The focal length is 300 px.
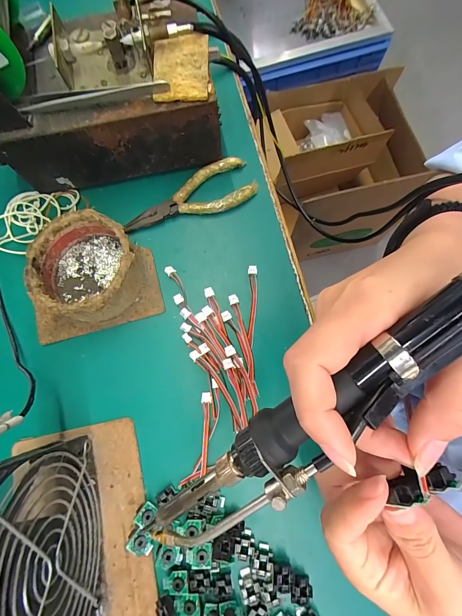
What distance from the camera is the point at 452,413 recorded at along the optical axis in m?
0.107

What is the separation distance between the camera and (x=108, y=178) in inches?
11.03

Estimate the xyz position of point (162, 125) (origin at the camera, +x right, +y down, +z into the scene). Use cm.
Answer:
(-5.5, -14.6, 23.6)

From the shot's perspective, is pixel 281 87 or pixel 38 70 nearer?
pixel 38 70

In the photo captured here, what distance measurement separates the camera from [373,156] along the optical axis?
2.512 ft

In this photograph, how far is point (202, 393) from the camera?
0.240 meters

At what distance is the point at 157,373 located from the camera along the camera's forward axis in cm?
25.0

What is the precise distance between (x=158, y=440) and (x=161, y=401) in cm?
2.9

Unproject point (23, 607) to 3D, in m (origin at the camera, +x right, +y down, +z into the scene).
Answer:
(-0.100, 0.144, 0.142)

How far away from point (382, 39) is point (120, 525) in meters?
1.199

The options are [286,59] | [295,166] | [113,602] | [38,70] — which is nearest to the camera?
[113,602]

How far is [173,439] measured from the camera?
23.6cm

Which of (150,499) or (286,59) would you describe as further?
(286,59)

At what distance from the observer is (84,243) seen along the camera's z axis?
272 millimetres

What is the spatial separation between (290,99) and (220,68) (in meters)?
0.579

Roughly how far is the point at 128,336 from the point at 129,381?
0.039 m

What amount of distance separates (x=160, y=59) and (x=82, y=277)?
186 mm

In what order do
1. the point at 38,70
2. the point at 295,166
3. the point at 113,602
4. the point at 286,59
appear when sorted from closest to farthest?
the point at 113,602
the point at 38,70
the point at 295,166
the point at 286,59

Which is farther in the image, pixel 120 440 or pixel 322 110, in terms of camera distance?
pixel 322 110

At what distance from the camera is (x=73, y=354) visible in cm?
25.4

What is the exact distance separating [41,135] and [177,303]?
16.3 centimetres

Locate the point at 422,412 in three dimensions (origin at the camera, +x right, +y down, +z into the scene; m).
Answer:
(0.073, 0.040, 0.113)

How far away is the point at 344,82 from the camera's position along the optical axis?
76.5 centimetres
